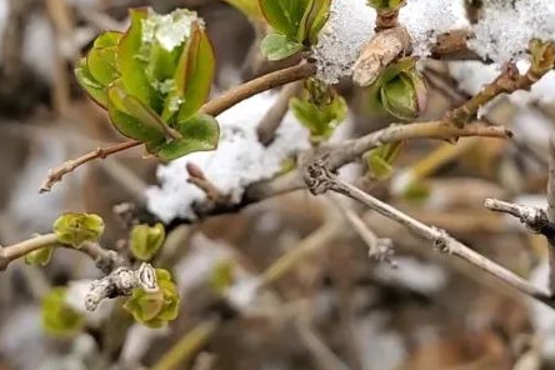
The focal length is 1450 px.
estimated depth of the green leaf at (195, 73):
0.193 m
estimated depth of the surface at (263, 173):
0.240 m
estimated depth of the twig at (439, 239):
0.207 m
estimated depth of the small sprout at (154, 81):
0.193 m
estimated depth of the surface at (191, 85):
0.194 m
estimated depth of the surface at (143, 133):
0.194 m
